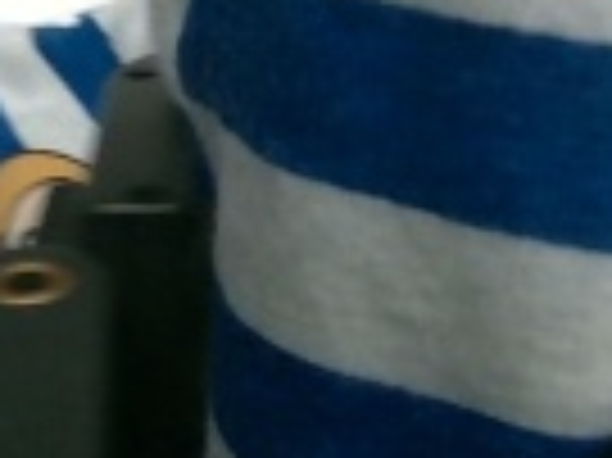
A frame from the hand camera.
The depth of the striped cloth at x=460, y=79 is 2.1 inches.
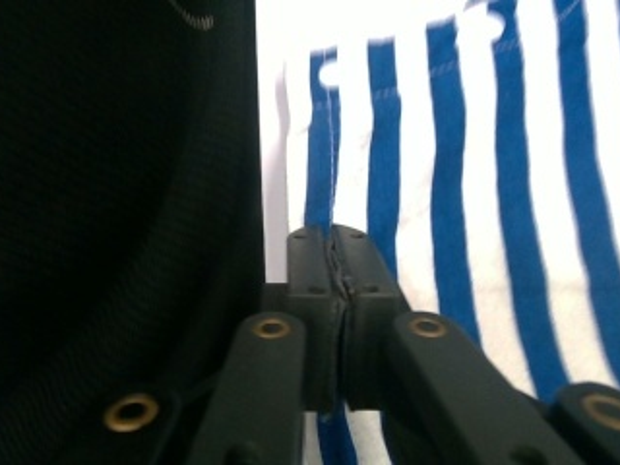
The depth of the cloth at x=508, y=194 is 5.4 inches.
